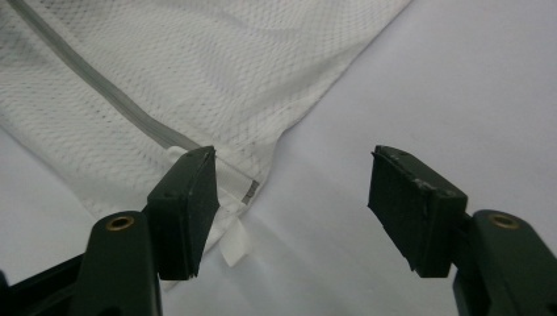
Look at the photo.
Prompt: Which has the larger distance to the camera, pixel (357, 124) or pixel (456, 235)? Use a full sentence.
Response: From the camera's viewpoint, the farther of pixel (357, 124) and pixel (456, 235) is pixel (357, 124).

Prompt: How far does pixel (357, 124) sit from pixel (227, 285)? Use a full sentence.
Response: The Euclidean distance from pixel (227, 285) to pixel (357, 124) measures 12.7 cm.

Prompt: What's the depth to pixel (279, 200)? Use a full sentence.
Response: The camera is separated from pixel (279, 200) by 17.1 cm.

